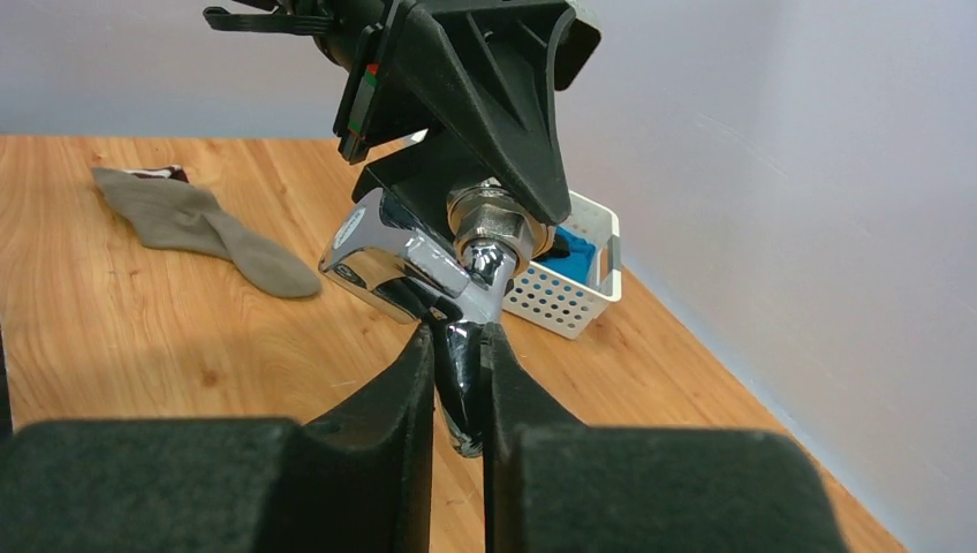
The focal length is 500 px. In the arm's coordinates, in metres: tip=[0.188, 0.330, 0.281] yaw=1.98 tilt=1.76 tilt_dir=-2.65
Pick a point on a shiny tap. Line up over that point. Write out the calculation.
Shiny tap: at (398, 265)
Where the gripper would land: below the image
Offset right in the image ≈ -0.026 m
Offset up in the image ≈ 0.001 m
Image right, in the arm's axes = (cos(yaw), sin(yaw)) = (cos(1.98), sin(1.98)) = (-0.398, 0.917)
Image up, in the arm's axes = (-sin(yaw), cos(yaw)) = (-0.917, -0.398)
Move = offset right × image right + offset up × image up = -0.026 × (-0.398, 0.917) + 0.001 × (-0.917, -0.398) = (0.009, -0.024) m
Goal = tip + move = (0.188, 0.330) + (0.009, -0.024) = (0.197, 0.306) m
Length of the move = √(0.009² + (-0.024)²) = 0.026 m
Lined up already (within 0.02 m)? 0.026 ≥ 0.02, so no
